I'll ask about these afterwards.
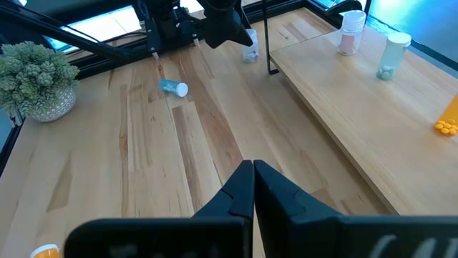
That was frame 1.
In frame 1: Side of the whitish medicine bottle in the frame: right.
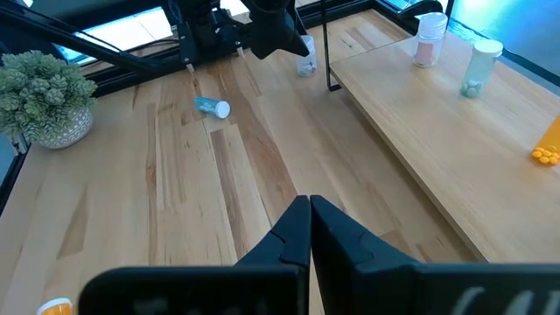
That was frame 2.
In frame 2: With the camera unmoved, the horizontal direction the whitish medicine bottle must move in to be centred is left.
